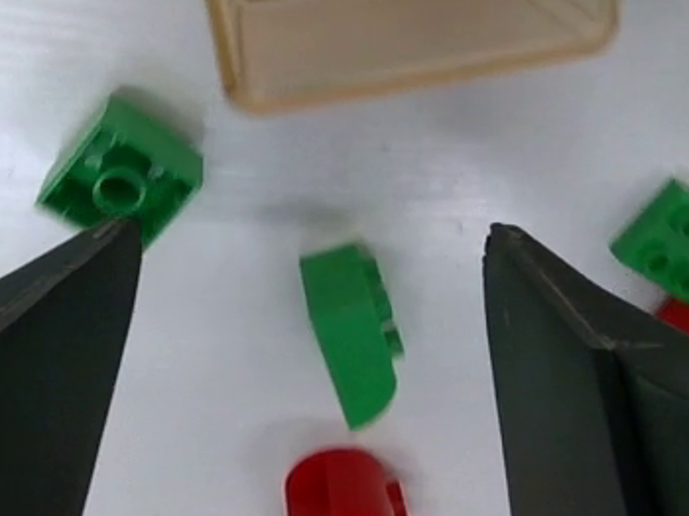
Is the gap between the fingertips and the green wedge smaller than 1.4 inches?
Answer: no
